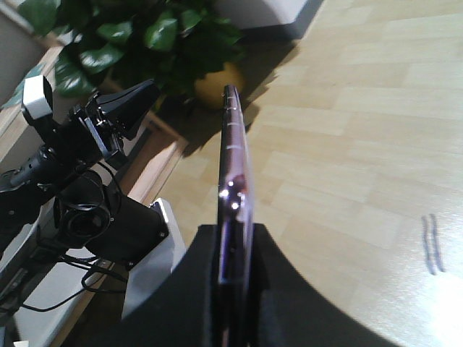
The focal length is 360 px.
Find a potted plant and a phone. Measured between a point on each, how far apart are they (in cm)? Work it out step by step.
Potted plant: pixel (127, 41), depth ≈ 144.8 cm
Phone: pixel (235, 227), depth ≈ 10.7 cm
Gap in the image plane ≈ 66.8 cm
Depth gap = 144.8 - 10.7 = 134.1 cm
Straight-line distance = √(gap in the image plane² + depth gap²) = √(66.8² + 134.1²) = 149.8 cm
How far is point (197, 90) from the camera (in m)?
1.920
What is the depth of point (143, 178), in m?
2.040
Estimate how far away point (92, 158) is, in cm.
43.6
